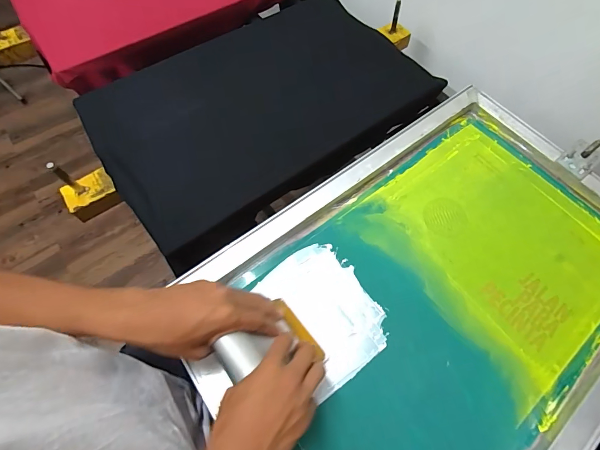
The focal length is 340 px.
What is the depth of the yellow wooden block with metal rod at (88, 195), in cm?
56.9
